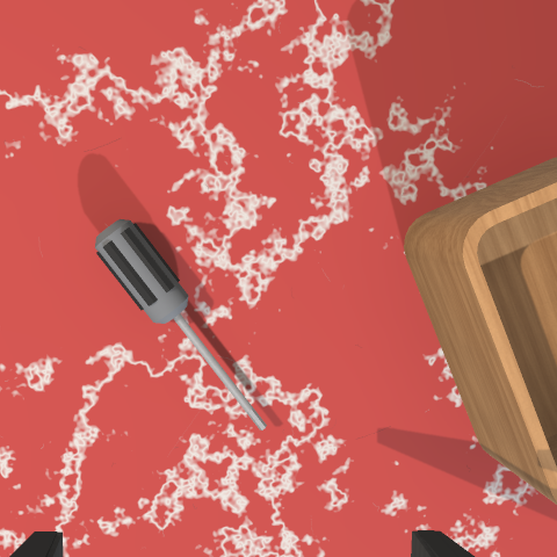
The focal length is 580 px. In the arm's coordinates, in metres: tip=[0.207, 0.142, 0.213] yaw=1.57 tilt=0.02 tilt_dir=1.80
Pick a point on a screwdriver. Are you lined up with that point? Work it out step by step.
Screwdriver: pixel (156, 290)
Spot straight below the gripper: (204, 372)
Error right in the picture ≈ -0.020 m
Error up in the picture ≈ 0.037 m
Picture right, in the arm's axes = (cos(yaw), sin(yaw)) = (cos(1.57), sin(1.57)) = (0.001, 1.000)
Picture up, in the arm's axes = (-sin(yaw), cos(yaw)) = (-1.000, 0.001)
Move = error right · picture right + error up · picture up = -0.020 · (0.001, 1.000) + 0.037 · (-1.000, 0.001) = (-0.037, -0.020) m
New position = tip + move = (0.207, 0.142) + (-0.037, -0.020) = (0.170, 0.122) m
Distance to move = √((-0.037)² + (-0.020)²) = 0.042 m
Lined up (within 0.02 m)? 0.042 ≥ 0.02, so no
